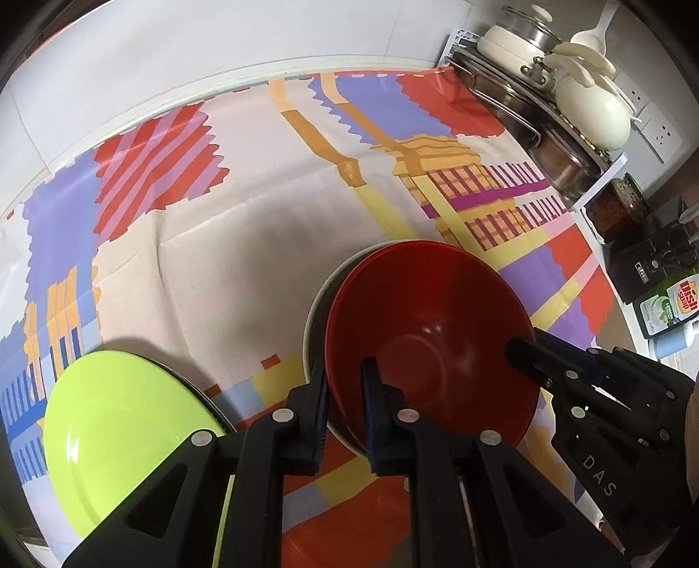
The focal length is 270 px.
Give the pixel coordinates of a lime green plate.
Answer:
(122, 428)

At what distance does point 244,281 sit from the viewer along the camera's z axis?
8.02 inches

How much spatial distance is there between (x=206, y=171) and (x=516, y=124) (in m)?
0.53

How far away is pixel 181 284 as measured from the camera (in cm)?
19.3

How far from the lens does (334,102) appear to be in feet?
1.09

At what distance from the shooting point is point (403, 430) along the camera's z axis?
7.2cm

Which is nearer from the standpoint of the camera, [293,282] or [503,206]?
[293,282]

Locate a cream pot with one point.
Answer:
[594,109]

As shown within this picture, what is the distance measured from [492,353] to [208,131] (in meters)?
0.39

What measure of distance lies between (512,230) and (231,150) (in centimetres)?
35.3

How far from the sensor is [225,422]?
0.490 ft

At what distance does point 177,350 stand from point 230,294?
0.06 meters

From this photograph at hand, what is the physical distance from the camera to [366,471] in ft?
0.53

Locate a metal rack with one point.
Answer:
(565, 121)

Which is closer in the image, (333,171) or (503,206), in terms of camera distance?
(333,171)

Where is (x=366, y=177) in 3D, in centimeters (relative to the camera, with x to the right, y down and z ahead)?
(2.1, -12.6, 26.4)

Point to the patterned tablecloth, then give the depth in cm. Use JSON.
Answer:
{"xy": [245, 245], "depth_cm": 21.5}

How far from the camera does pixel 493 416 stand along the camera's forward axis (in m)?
0.13

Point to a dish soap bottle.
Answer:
[673, 306]

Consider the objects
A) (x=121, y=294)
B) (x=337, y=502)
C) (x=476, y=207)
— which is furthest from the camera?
(x=476, y=207)

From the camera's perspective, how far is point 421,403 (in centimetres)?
15.8

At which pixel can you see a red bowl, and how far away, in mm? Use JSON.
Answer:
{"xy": [437, 341], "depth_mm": 172}

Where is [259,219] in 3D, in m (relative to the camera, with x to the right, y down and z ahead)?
(-0.078, -0.069, 0.226)
